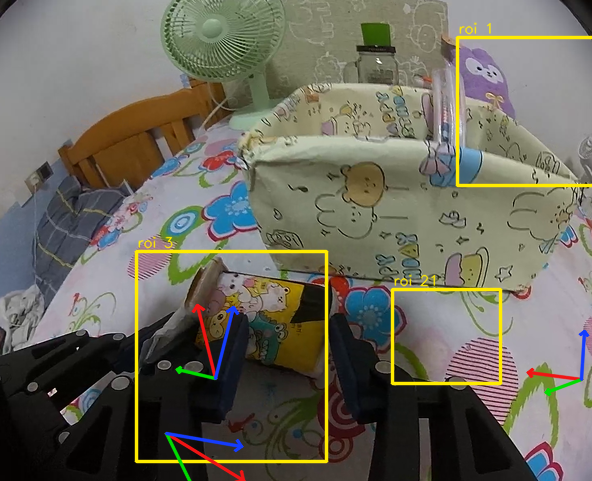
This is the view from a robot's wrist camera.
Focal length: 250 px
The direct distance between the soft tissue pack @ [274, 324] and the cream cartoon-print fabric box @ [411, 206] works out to 9.0 centimeters.
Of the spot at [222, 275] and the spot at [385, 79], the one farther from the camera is the spot at [385, 79].
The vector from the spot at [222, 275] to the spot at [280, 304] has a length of 4.2 centimeters.
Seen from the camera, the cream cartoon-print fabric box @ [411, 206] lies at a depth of 10.9 centimeters.
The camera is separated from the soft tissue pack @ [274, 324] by 12.3 centimeters.
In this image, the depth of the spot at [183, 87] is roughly 54.8 centimeters.
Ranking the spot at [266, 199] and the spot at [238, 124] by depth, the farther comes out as the spot at [238, 124].
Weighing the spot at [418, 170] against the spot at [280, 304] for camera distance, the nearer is the spot at [418, 170].
